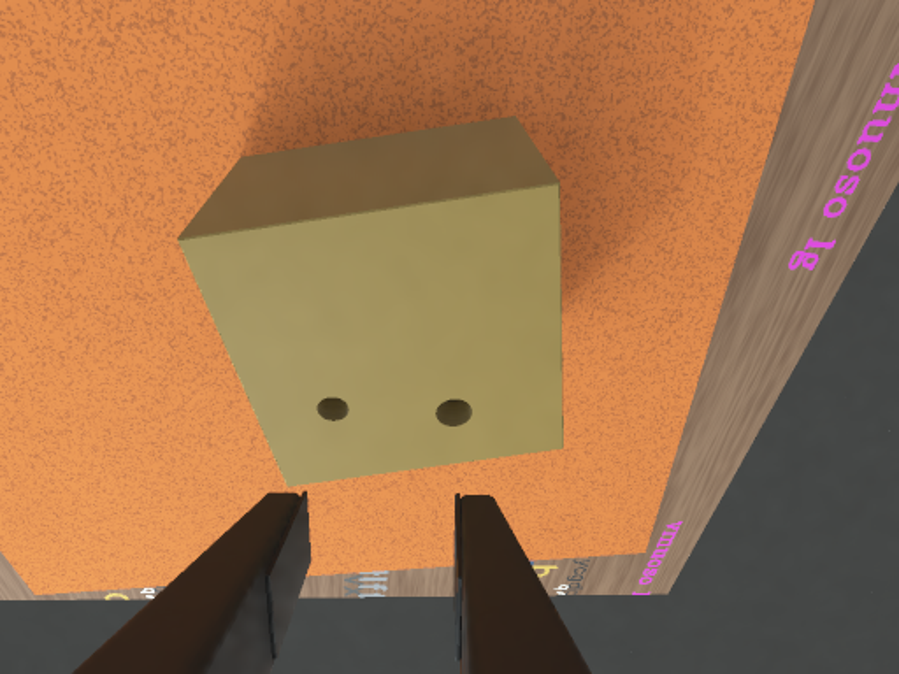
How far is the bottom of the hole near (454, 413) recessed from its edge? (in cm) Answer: 1.3 cm.
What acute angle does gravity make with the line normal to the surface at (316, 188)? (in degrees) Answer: 90°.
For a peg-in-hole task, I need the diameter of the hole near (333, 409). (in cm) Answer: 1.1 cm.
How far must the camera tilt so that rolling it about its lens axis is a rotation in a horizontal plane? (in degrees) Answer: 35°.
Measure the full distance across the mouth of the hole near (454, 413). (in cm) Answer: 1.3 cm.
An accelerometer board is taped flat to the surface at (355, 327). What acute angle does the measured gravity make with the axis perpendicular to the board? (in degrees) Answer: 0°.
